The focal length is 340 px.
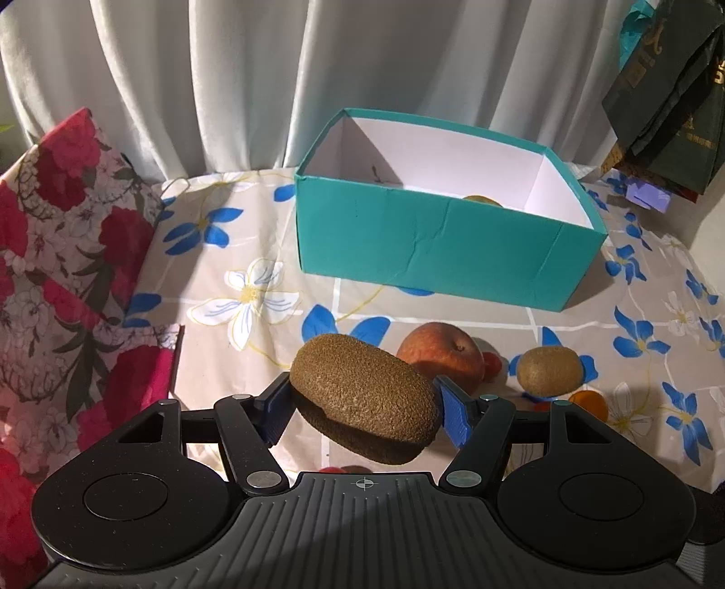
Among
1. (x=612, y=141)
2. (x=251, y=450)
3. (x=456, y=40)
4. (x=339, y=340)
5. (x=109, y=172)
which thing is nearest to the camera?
(x=251, y=450)

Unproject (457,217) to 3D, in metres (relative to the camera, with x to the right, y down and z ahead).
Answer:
(0.077, -0.066, 0.261)

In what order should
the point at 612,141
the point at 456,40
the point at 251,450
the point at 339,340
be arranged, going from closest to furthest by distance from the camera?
the point at 251,450, the point at 339,340, the point at 456,40, the point at 612,141

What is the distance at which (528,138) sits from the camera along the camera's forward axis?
1.741ft

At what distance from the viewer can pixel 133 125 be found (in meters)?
0.362

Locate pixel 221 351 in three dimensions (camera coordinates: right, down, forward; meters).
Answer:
(-0.120, 0.045, 0.271)

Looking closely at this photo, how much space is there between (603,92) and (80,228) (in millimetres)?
848

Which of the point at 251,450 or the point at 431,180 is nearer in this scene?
the point at 251,450

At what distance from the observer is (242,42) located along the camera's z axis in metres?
0.315

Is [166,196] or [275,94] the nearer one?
[275,94]

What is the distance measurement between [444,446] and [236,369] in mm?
175

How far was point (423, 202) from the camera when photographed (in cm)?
25.7

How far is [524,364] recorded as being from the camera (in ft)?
0.822

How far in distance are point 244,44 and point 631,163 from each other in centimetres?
60.8

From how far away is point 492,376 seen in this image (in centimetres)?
26.1

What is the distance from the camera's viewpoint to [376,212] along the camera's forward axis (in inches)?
10.65

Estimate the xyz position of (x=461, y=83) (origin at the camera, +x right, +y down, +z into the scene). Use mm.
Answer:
(159, -344, 445)

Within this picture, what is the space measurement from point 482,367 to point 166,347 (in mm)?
263

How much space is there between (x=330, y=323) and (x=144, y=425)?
22.8cm

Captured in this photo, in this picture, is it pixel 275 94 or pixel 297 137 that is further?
pixel 297 137

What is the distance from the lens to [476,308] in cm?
32.3

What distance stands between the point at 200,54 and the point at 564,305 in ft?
1.718

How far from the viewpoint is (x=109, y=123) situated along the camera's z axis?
35.2cm
